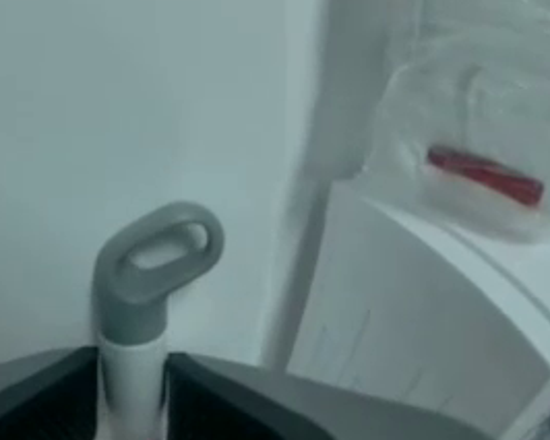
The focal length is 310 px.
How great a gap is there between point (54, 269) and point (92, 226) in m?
0.021

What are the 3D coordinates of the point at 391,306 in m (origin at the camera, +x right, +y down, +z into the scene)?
(0.098, 0.070, 0.271)

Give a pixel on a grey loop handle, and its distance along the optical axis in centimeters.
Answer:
[160,257], 10.7 centimeters

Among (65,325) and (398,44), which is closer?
(65,325)

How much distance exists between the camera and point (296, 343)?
403mm

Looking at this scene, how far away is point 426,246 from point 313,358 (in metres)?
0.204

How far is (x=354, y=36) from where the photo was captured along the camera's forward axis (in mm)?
266

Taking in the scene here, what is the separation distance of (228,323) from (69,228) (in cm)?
7.0

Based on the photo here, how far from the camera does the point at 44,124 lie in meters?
0.063

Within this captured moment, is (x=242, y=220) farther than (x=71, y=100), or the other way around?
(x=242, y=220)

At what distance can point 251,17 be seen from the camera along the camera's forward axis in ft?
0.241

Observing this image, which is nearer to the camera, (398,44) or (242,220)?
(242,220)

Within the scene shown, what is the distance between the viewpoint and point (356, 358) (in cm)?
31.2

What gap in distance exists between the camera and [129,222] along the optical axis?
83 mm

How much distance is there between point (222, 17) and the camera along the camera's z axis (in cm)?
7.0

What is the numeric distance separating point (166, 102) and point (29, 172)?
4.3cm

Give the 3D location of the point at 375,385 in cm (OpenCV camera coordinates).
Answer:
(9.9, 14.8, 29.0)

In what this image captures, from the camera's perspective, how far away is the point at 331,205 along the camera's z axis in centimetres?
32.9
